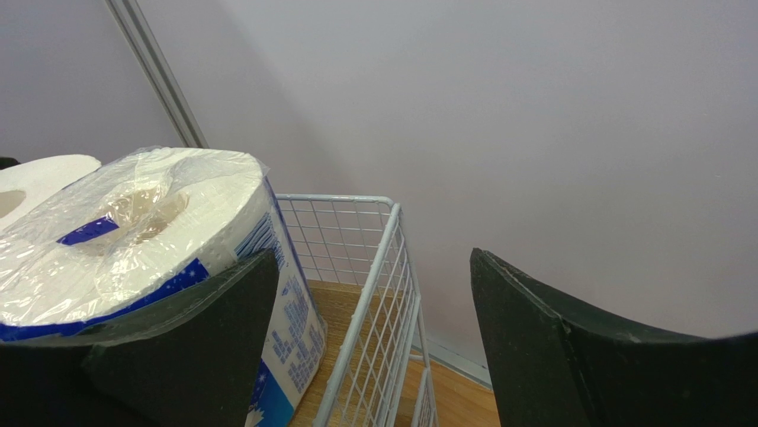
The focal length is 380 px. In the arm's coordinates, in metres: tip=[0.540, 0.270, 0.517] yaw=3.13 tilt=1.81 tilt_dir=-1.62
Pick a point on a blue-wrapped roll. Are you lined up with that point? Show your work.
Blue-wrapped roll: at (134, 231)
Spot straight below the gripper: (377, 279)
Error right in the image ≈ -0.080 m
Error up in the image ≈ -0.008 m (measured in the arm's xy plane; from this camera angle, the point appears above the landing spot)
Image right, in the arm's axes = (cos(yaw), sin(yaw)) = (cos(3.13), sin(3.13)) = (-1.000, 0.012)
Image up, in the arm's axes = (-sin(yaw), cos(yaw)) = (-0.012, -1.000)
Move = error right * image right + error up * image up = -0.080 * (-1.000, 0.012) + (-0.008) * (-0.012, -1.000) = (0.080, 0.007) m
Target = tip + move = (0.540, 0.270) + (0.080, 0.007) = (0.620, 0.277) m
Length of the move = sqrt(0.080^2 + 0.007^2) = 0.080 m
Lined up (within 0.02 m)? 0.080 >= 0.02, so no
